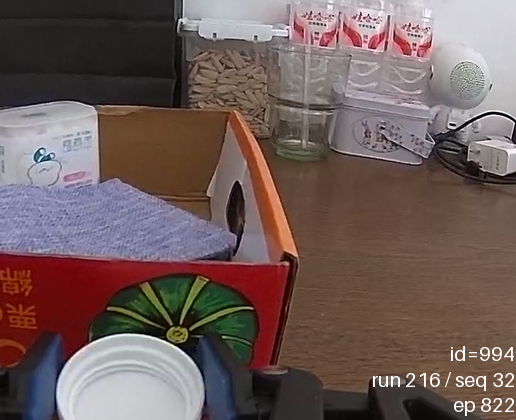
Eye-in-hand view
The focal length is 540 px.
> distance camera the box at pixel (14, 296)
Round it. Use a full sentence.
Seen from the camera, the box at pixel (14, 296) lies at a depth of 17 centimetres.
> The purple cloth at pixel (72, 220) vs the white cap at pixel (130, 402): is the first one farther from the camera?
Yes.
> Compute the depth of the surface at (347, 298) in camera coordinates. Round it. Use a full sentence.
Looking through the camera, the surface at (347, 298) is about 30 centimetres away.
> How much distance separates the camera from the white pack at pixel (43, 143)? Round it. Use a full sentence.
In camera coordinates, the white pack at pixel (43, 143) has a depth of 28 centimetres.
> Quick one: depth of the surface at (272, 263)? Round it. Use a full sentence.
From the lens, the surface at (272, 263) is about 18 centimetres away.
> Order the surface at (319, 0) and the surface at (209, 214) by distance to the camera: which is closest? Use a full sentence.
Checking the surface at (319, 0) against the surface at (209, 214), the one with less depth is the surface at (209, 214).
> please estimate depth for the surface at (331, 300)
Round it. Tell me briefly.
The depth of the surface at (331, 300) is 30 centimetres.
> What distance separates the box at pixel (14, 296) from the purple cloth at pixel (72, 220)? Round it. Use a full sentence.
In the real scene, the box at pixel (14, 296) and the purple cloth at pixel (72, 220) are separated by 10 centimetres, point to point.
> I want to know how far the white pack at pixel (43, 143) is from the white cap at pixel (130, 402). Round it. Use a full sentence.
distance from the white pack at pixel (43, 143) to the white cap at pixel (130, 402) is roughly 20 centimetres
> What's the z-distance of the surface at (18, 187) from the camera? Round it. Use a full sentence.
From the lens, the surface at (18, 187) is about 26 centimetres away.
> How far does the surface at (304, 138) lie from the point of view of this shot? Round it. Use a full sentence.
The z-distance from the camera to the surface at (304, 138) is 53 centimetres.
